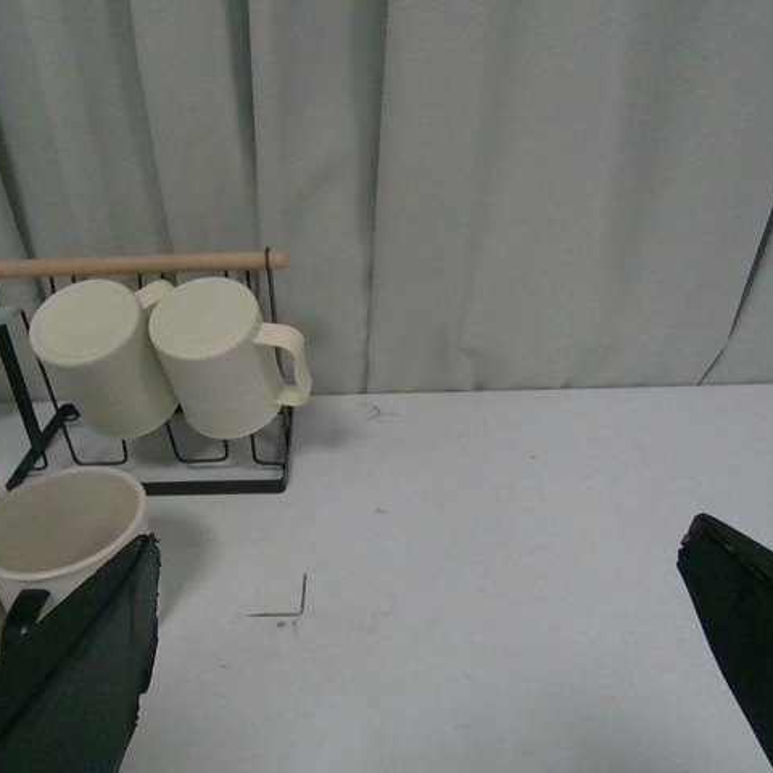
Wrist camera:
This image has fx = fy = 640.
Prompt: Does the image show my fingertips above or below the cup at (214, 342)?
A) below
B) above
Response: A

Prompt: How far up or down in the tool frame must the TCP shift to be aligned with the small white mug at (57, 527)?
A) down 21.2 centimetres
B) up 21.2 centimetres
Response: A

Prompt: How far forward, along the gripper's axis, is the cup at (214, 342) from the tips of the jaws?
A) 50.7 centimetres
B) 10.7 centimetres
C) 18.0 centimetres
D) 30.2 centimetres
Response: D

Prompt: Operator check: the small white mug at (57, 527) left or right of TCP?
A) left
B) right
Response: A

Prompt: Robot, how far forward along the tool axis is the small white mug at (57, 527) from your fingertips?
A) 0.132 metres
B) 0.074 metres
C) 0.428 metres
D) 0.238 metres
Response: D

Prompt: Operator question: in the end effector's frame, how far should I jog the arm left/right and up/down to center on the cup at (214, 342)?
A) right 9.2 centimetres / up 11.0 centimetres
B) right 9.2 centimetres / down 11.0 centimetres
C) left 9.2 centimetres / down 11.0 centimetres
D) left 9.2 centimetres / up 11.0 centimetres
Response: C

